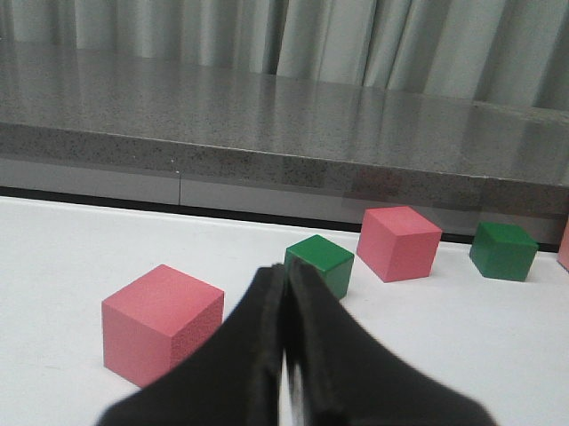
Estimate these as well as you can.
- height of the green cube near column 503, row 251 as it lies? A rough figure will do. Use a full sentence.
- The green cube near column 503, row 251 rises 52 mm from the table.
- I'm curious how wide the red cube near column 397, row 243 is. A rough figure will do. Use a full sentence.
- The breadth of the red cube near column 397, row 243 is about 81 mm.
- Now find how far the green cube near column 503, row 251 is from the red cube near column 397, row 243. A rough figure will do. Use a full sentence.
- A straight line from the red cube near column 397, row 243 to the green cube near column 503, row 251 would be 127 mm long.
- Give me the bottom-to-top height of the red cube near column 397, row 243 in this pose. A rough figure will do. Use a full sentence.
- As it sits, the red cube near column 397, row 243 is 60 mm tall.
